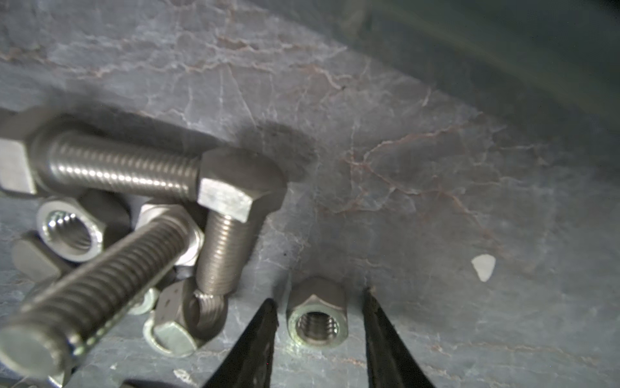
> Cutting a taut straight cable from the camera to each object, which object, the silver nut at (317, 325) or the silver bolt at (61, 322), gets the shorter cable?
the silver bolt
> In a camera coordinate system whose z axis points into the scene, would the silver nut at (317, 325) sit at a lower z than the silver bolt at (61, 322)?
no
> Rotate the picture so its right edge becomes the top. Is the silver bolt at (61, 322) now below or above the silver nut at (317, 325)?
below
